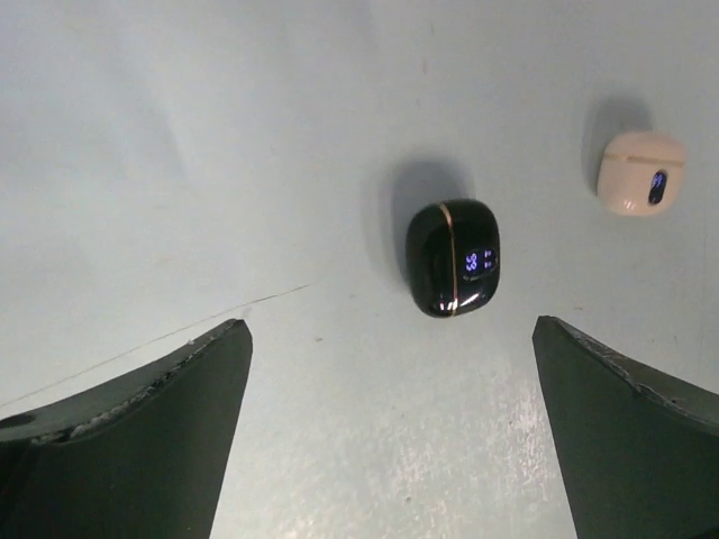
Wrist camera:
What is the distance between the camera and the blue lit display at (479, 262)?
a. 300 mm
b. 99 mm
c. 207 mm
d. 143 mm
c.
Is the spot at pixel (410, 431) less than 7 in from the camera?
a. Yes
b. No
b.
